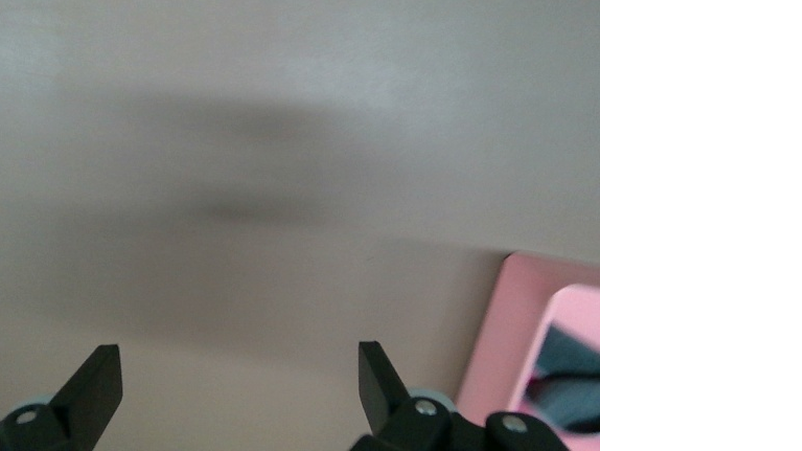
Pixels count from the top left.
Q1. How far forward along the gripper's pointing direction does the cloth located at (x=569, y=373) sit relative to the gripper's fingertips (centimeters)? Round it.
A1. roughly 23 cm

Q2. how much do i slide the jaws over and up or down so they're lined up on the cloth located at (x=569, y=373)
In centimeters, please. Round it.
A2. right: 33 cm / down: 15 cm

